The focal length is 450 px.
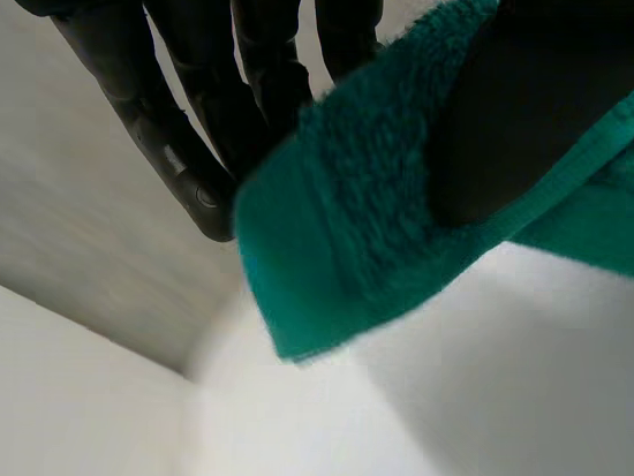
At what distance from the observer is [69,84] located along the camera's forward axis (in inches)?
19.11

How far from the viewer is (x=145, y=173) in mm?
533

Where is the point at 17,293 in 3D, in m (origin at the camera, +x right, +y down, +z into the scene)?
(-0.347, 0.064, 0.533)

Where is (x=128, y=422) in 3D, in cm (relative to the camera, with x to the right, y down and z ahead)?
(-19.0, 18.7, 46.0)

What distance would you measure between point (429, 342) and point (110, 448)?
31.8 centimetres

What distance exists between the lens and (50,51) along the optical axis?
47.1 centimetres

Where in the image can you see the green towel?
[354, 225]

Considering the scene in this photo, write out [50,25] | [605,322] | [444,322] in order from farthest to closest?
[50,25] → [444,322] → [605,322]

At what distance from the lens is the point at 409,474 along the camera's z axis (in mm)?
244

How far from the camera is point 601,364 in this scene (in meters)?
0.206

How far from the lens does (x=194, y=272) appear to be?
587 millimetres

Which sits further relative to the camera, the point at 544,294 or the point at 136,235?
the point at 136,235

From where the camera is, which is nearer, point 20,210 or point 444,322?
point 444,322

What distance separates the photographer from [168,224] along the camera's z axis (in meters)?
0.559

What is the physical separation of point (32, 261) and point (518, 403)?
0.529m

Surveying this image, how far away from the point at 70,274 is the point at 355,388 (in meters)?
0.398

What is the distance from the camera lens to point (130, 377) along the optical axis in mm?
528

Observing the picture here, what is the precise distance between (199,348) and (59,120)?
32.5 cm
